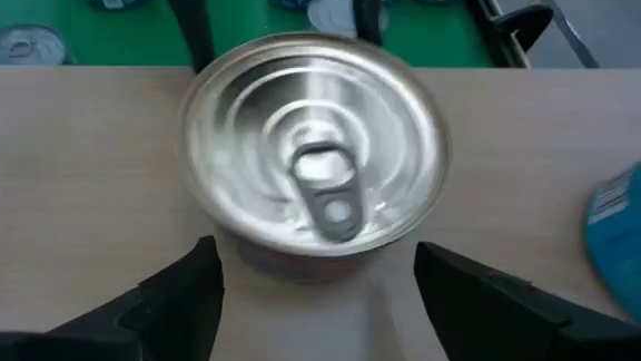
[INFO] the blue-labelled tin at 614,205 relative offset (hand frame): 11cm right, then 1cm up, then 3cm forward
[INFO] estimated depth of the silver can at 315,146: 11cm
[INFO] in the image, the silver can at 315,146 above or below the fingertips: above
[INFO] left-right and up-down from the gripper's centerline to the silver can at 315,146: 0cm left, then 3cm up
